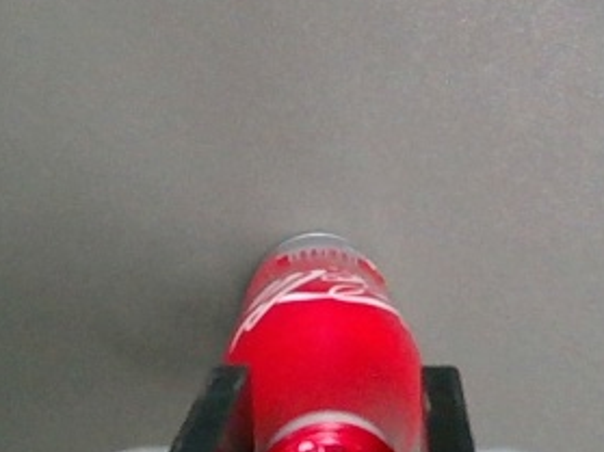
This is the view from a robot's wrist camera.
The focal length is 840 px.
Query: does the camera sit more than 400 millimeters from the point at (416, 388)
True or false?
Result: False.
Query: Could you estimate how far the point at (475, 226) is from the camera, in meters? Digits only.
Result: 0.320
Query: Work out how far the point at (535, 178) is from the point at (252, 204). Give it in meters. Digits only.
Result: 0.109
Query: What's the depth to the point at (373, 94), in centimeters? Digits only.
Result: 31.4
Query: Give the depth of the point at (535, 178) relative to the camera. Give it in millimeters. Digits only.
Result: 318
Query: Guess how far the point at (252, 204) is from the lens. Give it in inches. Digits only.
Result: 12.5
